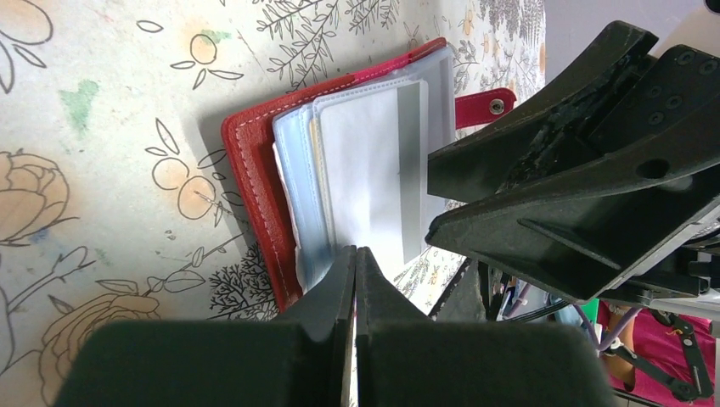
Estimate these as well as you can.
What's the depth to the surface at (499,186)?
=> about 182 millimeters
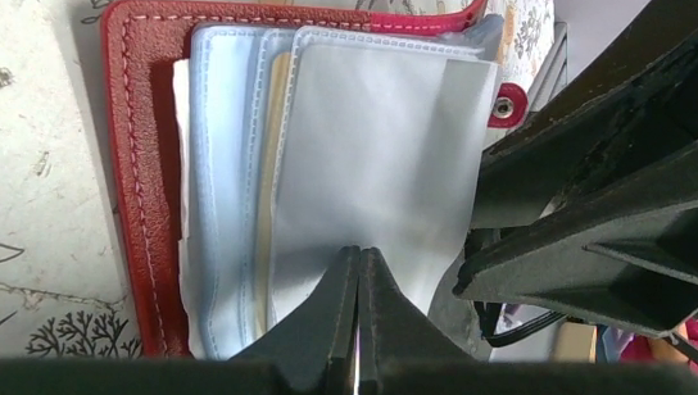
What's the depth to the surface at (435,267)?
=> about 163 millimeters
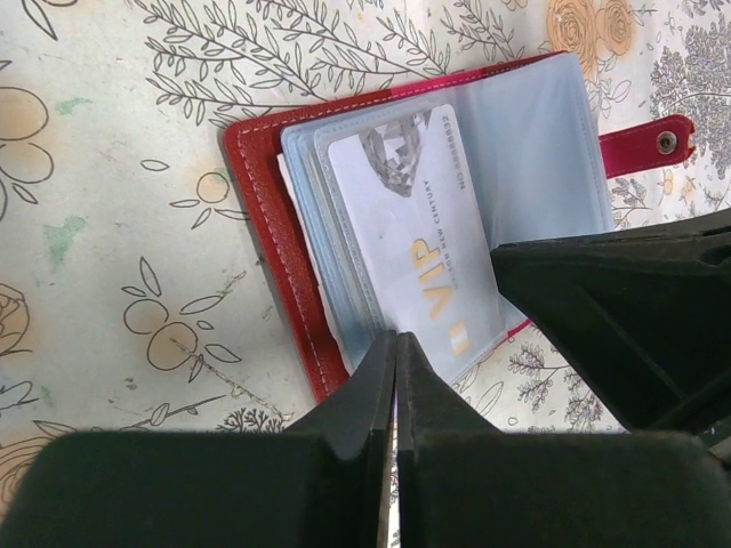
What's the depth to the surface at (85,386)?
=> about 119 millimeters
